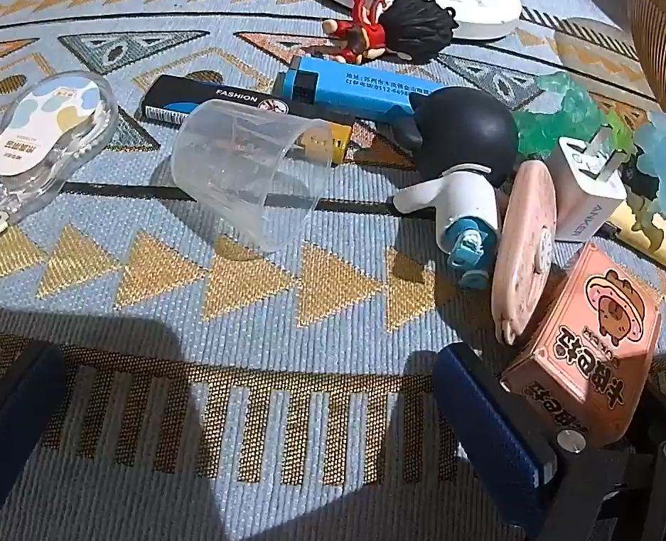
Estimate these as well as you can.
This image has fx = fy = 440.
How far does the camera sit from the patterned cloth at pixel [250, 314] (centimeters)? Its depth is about 12.2 cm.
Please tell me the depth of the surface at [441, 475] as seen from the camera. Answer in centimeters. 10.8 cm.
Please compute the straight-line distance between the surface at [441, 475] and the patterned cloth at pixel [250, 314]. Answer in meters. roughly 0.071 m
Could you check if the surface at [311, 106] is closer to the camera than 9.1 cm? No.
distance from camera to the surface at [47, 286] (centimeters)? The depth is 11.2 cm.
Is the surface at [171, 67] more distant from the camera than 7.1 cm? Yes.
